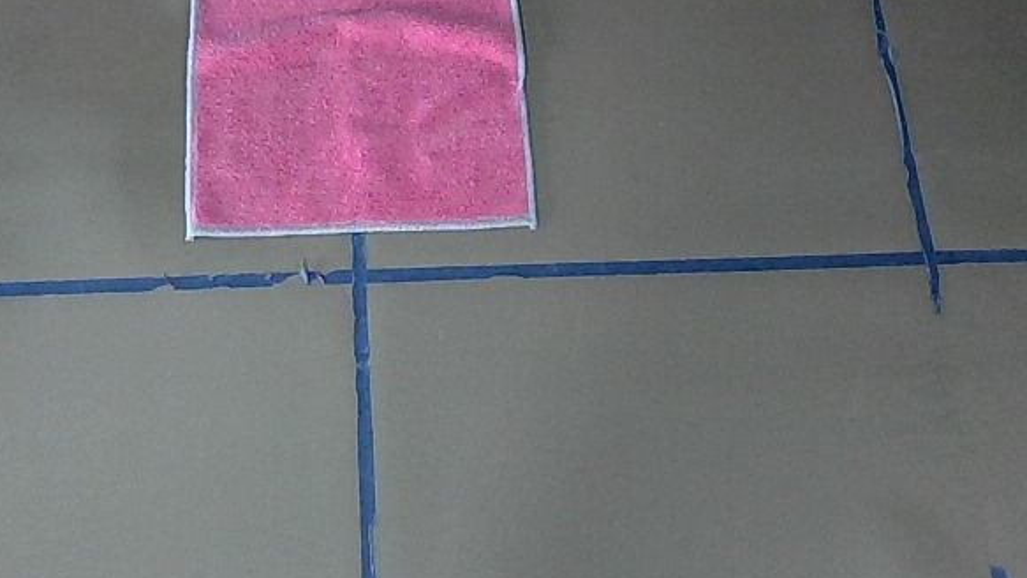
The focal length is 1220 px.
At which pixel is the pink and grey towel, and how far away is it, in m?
(335, 85), 0.887 m
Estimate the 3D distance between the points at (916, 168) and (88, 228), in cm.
59.3
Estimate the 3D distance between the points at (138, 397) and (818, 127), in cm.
51.6
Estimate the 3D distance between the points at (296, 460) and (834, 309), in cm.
38.0
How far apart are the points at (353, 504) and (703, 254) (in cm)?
29.4
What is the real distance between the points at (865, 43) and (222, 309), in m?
0.518
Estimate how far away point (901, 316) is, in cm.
84.1
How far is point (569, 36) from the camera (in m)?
0.917
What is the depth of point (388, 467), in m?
0.781
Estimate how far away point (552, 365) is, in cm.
81.6
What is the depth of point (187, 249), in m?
0.839
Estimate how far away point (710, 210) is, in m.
0.867
